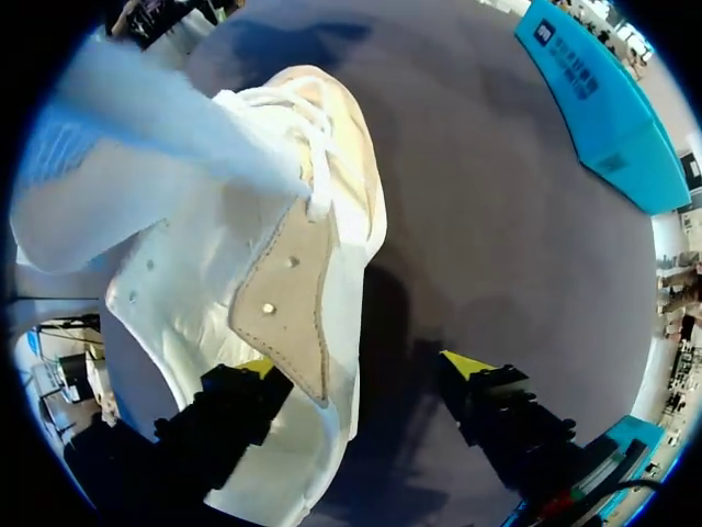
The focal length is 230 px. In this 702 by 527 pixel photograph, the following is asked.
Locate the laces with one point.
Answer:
(317, 166)

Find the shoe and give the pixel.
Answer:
(274, 232)

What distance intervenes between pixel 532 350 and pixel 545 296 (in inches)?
1.95

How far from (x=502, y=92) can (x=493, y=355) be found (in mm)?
288

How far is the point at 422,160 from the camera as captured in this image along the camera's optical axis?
0.168 metres

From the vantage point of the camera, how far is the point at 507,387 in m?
0.064

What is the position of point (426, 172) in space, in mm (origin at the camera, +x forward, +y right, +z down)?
(168, 47, -77)

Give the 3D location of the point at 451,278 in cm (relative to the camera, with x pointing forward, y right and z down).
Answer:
(16.2, 6.2, 0.6)

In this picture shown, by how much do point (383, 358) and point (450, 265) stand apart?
8.4 centimetres

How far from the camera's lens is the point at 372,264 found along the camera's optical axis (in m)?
0.162

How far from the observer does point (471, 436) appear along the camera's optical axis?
0.228 ft

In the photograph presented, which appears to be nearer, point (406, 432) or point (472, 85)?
point (406, 432)

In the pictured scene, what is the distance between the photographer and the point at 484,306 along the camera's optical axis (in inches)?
6.30

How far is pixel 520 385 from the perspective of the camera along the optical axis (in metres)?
0.063

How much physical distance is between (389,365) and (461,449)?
0.118 m

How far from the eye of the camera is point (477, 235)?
0.539 ft

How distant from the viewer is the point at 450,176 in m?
0.168
